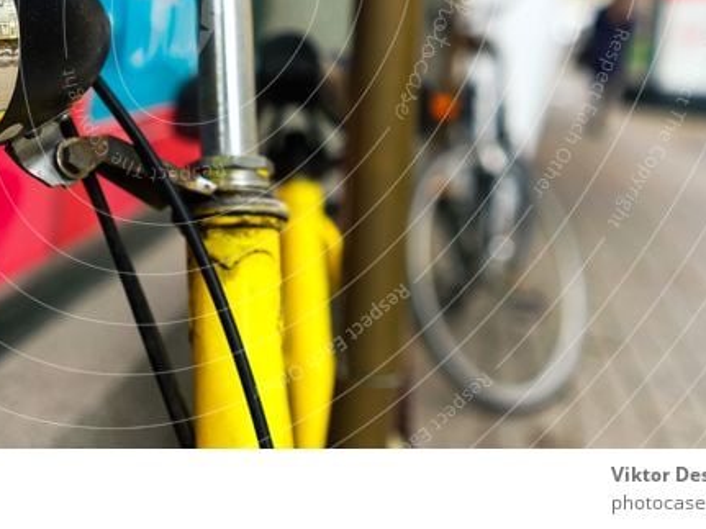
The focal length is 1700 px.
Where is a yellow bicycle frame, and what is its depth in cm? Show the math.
Pixel: (267, 321)
Edges: (251, 446), (290, 180)
Span in the image = √((290 - 251)² + (446 - 180)²) = 269 px
Actual span ≈ 10.6 cm
Distance = focal length × actual span / span in the image = 1700 × 10.6 / 269 = 67.0 cm
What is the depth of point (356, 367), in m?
0.882
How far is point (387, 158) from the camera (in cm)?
90.0
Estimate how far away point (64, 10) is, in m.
0.563
